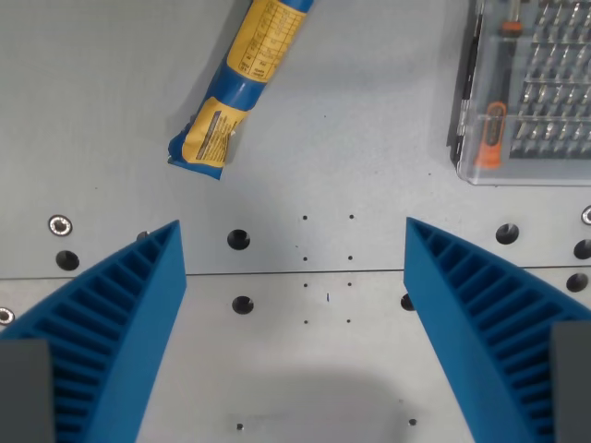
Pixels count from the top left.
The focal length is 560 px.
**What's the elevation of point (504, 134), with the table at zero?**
Around 1.8 cm

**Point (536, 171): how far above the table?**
Around 1.8 cm

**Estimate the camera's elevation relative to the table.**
Around 39.4 cm

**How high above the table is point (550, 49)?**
Around 1.6 cm

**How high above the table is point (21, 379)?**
Around 32.4 cm

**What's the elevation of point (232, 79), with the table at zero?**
Around 3.4 cm

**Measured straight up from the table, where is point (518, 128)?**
Around 1.7 cm

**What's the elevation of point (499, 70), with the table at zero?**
Around 1.6 cm

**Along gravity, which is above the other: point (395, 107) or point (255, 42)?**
Point (255, 42)

